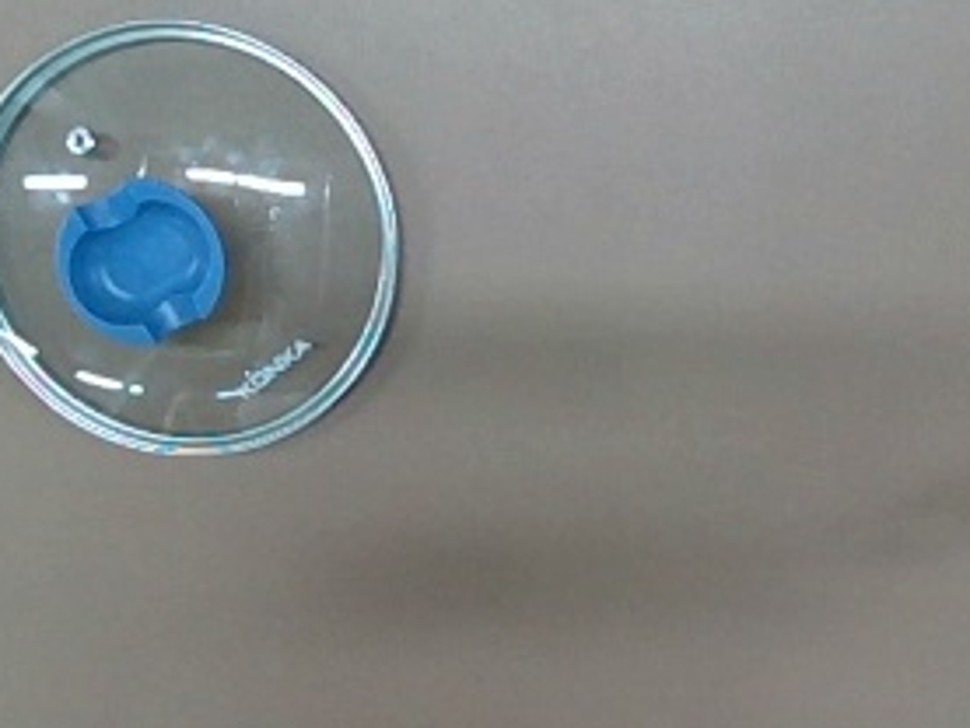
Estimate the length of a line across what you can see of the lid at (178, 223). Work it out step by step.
True size ≈ 16.8 cm
Opposite edges: (178, 22), (178, 449)
Size in pixels = 449 − 22 = 427 px
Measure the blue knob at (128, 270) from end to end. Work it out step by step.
True size ≈ 6.0 cm
Opposite edges: (68, 300), (216, 227)
Size in pixels = √((216 − 68)² + (300 − 227)²) = 165 px
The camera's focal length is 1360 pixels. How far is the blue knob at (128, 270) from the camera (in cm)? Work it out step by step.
Distance = focal length × true size ÷ size in pixels = 1360 × 6.0 ÷ 165 = 49.5 cm
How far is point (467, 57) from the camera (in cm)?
52.0
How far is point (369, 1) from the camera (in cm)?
51.5
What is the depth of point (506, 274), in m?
0.542
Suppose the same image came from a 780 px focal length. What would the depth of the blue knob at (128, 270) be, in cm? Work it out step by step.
Distance = focal length × true size ÷ size in pixels = 780 × 6.0 ÷ 165 = 28.4 cm
